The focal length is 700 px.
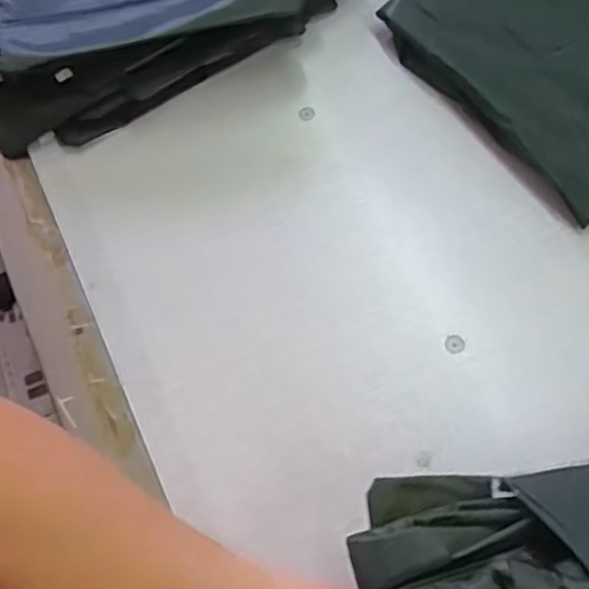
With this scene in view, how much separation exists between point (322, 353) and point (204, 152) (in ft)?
0.679

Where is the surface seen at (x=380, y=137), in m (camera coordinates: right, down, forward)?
(0.076, -0.139, 0.602)

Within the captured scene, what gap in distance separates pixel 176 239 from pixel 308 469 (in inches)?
8.43

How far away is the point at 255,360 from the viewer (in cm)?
54.3

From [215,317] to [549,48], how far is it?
14.75 inches

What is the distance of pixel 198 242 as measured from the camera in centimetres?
58.2

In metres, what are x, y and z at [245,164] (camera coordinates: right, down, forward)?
(-0.042, -0.114, 0.599)

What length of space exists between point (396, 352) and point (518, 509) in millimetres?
167

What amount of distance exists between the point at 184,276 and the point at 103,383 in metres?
0.104

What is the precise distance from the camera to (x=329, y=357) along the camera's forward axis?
1.772 ft

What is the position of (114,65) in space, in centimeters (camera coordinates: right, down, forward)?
(-15.5, -19.6, 57.9)

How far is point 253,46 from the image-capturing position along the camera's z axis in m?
0.620

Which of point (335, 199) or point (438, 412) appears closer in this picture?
point (438, 412)

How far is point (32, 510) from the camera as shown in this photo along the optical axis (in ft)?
1.121

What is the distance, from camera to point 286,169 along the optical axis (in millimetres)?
595

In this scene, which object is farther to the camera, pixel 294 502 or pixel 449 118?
pixel 449 118

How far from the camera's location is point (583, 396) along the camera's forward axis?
1.695ft

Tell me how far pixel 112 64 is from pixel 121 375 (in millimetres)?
261

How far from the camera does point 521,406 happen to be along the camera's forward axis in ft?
1.690

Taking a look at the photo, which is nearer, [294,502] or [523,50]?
[294,502]

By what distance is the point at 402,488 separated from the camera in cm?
40.7
